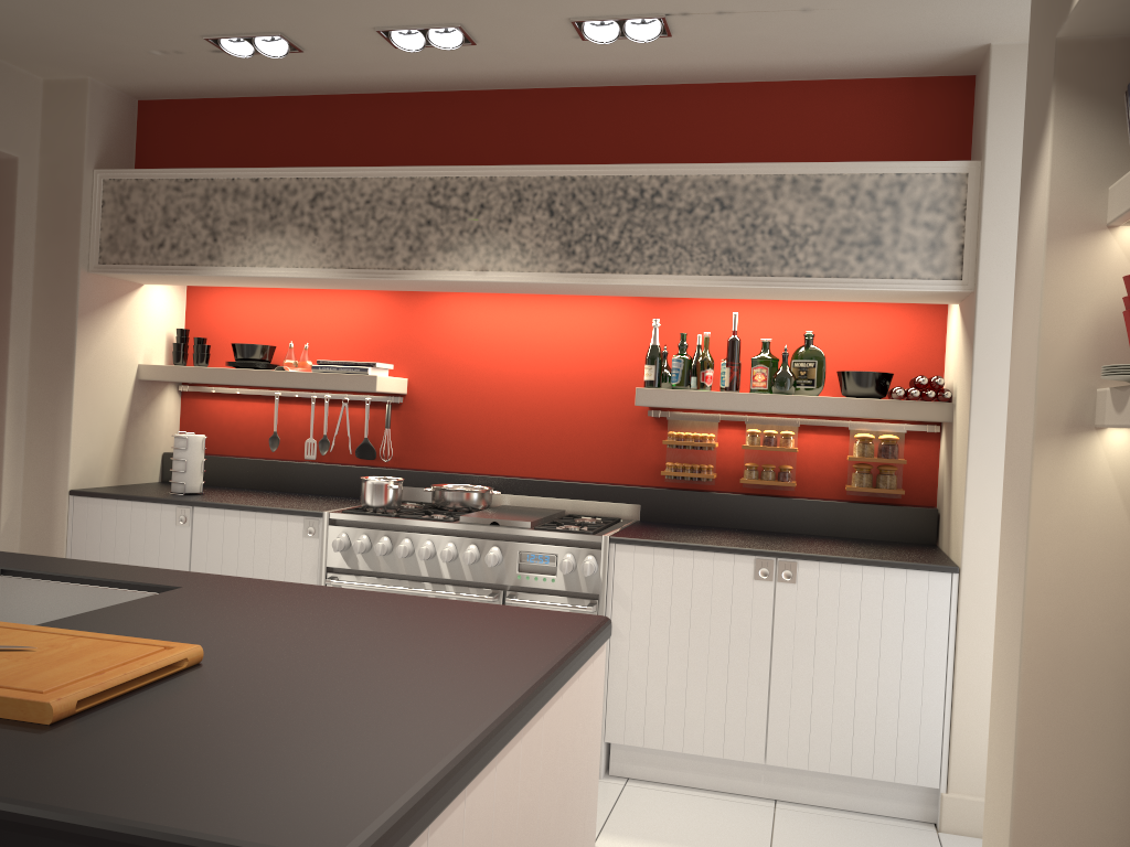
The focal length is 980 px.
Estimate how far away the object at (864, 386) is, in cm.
445.3
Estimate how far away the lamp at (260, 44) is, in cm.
413.1
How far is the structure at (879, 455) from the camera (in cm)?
450.3
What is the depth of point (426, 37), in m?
3.886
